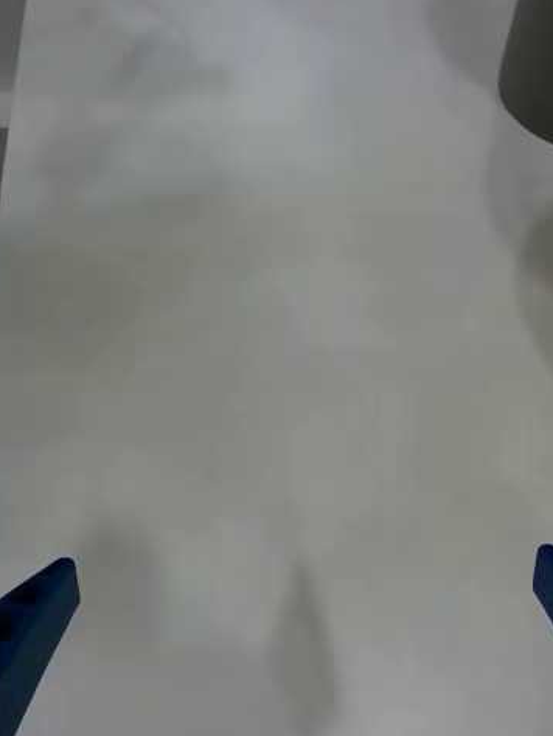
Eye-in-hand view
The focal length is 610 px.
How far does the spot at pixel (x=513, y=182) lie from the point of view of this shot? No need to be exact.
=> Looks like 50 centimetres.
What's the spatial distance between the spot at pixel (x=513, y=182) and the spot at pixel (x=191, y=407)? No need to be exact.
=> That's roughly 32 centimetres.
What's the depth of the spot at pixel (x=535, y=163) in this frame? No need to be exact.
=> Roughly 51 centimetres from the viewpoint.
